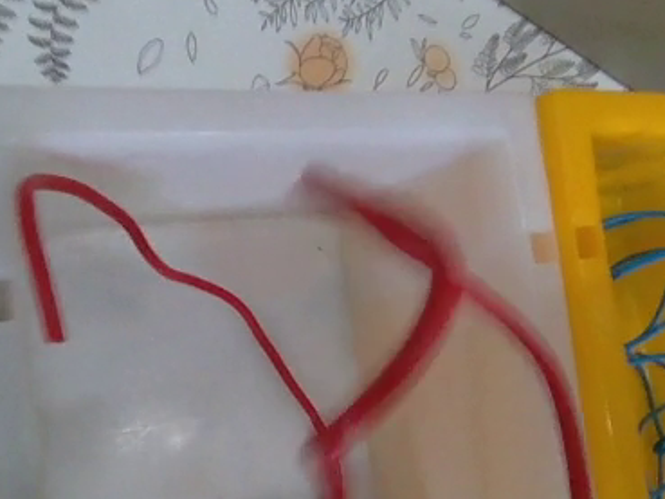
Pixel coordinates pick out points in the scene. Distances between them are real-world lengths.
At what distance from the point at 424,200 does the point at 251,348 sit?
2.57 inches

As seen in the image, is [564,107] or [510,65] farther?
[510,65]

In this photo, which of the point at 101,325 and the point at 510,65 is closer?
the point at 101,325

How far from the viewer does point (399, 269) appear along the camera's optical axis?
0.201 metres

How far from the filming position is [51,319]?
6.95 inches

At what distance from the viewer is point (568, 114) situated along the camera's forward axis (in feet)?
0.531

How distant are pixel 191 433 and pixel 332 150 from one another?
0.310 feet

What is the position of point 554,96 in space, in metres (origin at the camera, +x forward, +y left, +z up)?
(0.161, -0.048, 0.033)

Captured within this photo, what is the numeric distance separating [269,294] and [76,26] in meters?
0.095

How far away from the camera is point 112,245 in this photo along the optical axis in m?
0.189

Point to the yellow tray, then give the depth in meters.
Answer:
[559, 190], 0.159 meters

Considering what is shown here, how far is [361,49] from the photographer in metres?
0.239

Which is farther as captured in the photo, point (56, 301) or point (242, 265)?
point (242, 265)

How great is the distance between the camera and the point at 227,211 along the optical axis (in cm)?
19.4

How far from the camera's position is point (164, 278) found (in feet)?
0.638

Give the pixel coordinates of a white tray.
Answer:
[0, 409]

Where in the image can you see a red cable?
(222, 294)

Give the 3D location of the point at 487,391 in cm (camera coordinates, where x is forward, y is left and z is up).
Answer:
(16.9, -3.6, -3.4)

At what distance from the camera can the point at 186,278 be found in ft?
0.646
